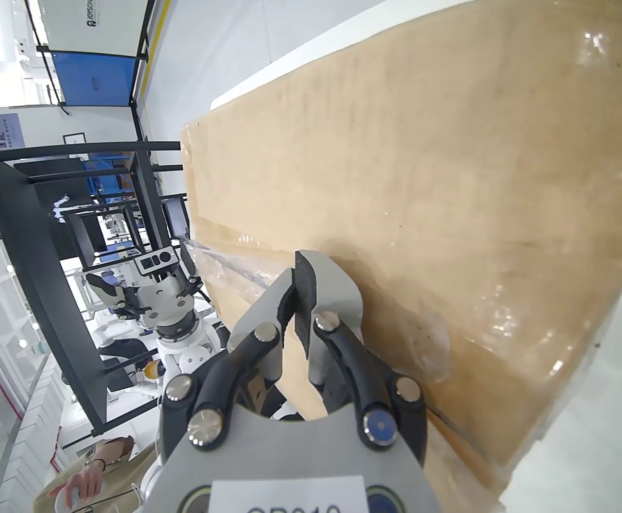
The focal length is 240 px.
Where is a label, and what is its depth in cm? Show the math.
Location: (327, 494)
Opposite edges: (211, 494), (365, 494)
Size in pixels = 365 − 211 = 154 px
True size ≈ 3.6 cm
Depth = focal length × true size / size in pixels = 240 × 3.6 / 154 = 5.6 cm
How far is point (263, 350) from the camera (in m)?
0.079
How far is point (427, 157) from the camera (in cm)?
8.3
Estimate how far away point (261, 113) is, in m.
0.148
